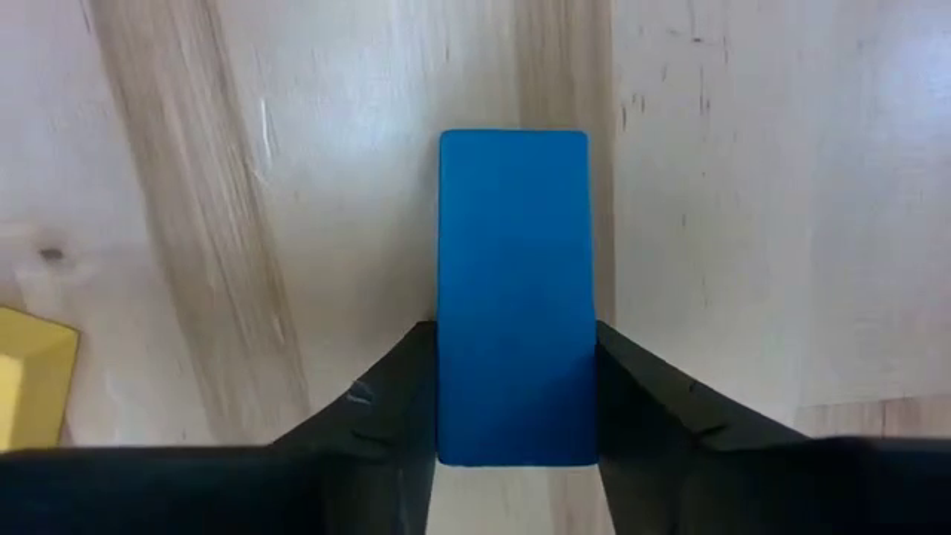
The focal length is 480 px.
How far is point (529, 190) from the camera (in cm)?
9.2
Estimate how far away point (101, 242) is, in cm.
9.9
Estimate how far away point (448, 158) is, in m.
0.09
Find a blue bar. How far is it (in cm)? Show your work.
Position in the image: (514, 293)
Edge pixels: (517, 131), (517, 465)
Size in pixels = 465 − 131 = 334 px
Physical size ≈ 6.2 cm
Distance from the camera = focal length × physical size ÷ size in pixels = 480 × 6.2 ÷ 334 = 8.9 cm
